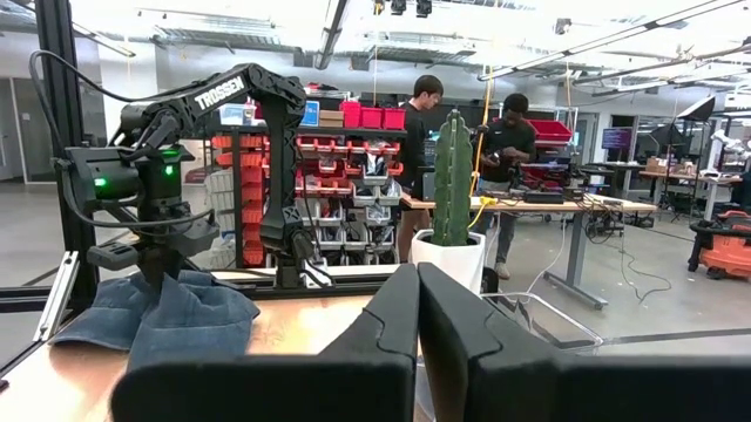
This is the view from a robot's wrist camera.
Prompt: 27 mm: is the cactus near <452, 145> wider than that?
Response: Yes.

